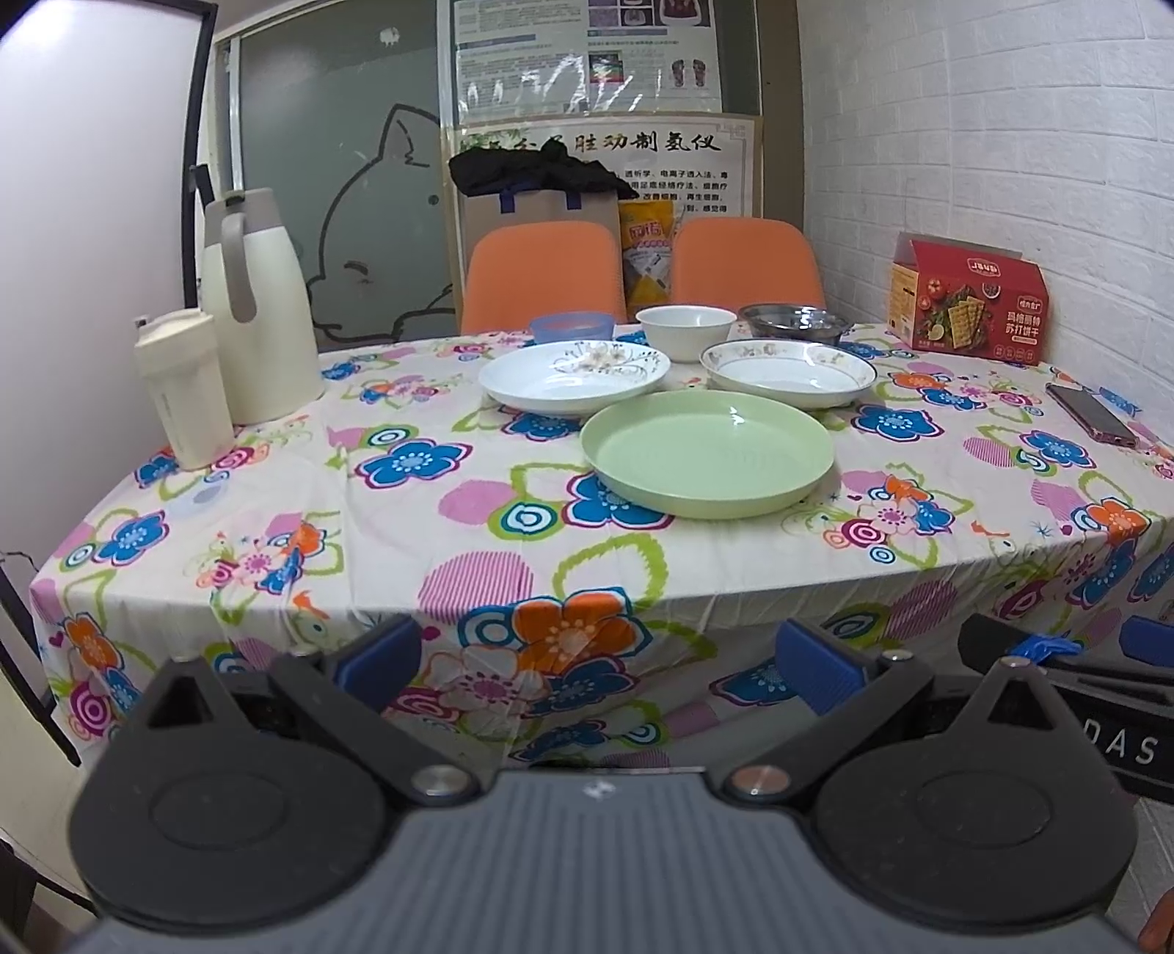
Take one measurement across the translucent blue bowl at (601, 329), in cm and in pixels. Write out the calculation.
Actual size ≈ 9.8 cm
Edges: (530, 329), (614, 324)
Apparent size = √((614 - 530)² + (329 - 324)²) = 84 px
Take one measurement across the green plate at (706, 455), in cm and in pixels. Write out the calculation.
Actual size ≈ 18.0 cm
Edges: (585, 454), (833, 454)
Apparent size = 833 - 585 = 248 px
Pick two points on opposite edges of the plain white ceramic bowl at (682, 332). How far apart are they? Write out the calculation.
Actual size ≈ 9.5 cm
Edges: (643, 330), (728, 336)
Apparent size = √((728 - 643)² + (336 - 330)²) = 85 px
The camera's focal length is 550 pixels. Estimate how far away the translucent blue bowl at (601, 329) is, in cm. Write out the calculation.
Distance = focal length × actual size / apparent size = 550 × 9.8 / 84 = 64.2 cm
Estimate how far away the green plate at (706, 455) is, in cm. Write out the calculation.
Distance = focal length × actual size / apparent size = 550 × 18.0 / 248 = 39.9 cm
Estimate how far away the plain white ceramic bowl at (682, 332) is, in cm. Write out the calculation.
Distance = focal length × actual size / apparent size = 550 × 9.5 / 85 = 61.5 cm
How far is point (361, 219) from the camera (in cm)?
151.1
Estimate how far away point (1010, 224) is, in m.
0.638
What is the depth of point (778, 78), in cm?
127.9
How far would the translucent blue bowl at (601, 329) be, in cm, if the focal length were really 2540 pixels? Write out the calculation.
Distance = focal length × actual size / apparent size = 2540 × 9.8 / 84 = 296.3 cm
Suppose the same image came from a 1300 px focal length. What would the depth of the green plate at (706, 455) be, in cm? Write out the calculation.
Distance = focal length × actual size / apparent size = 1300 × 18.0 / 248 = 94.4 cm
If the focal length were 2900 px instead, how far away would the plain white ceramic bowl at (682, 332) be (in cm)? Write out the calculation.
Distance = focal length × actual size / apparent size = 2900 × 9.5 / 85 = 324.1 cm
